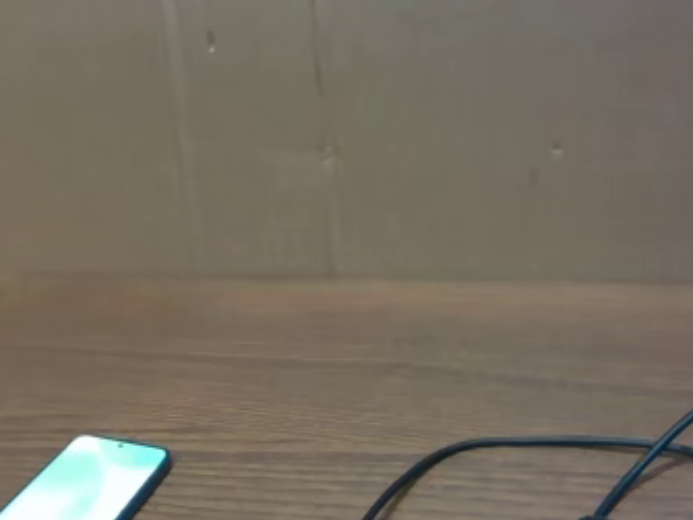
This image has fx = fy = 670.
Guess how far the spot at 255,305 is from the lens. 61.6cm.
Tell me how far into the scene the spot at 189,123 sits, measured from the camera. 64.1cm.
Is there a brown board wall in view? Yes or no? Yes.
